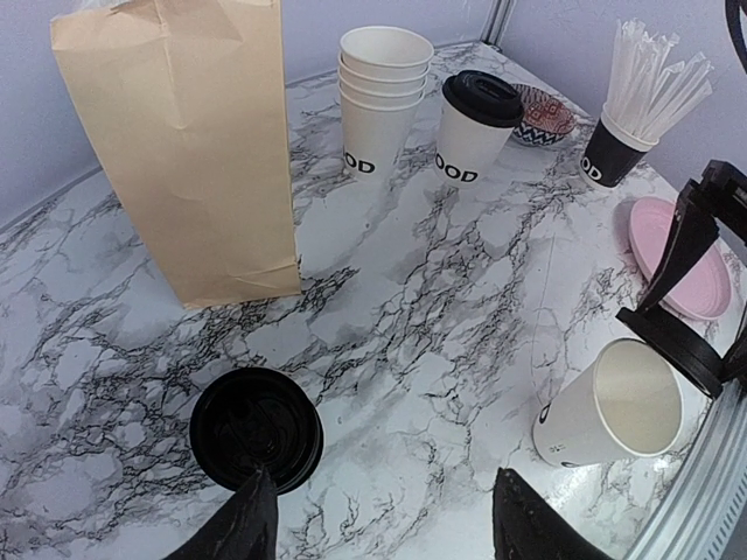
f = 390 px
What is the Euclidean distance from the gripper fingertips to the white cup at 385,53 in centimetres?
38 cm
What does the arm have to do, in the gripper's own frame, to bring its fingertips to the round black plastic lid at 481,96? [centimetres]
right 10 cm, then up 11 cm, then forward 33 cm
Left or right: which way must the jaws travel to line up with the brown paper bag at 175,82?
left
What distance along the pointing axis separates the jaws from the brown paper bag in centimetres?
12 cm
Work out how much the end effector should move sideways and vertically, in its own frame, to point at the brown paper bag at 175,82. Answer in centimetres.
left 10 cm, then up 11 cm
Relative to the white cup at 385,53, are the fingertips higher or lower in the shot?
lower
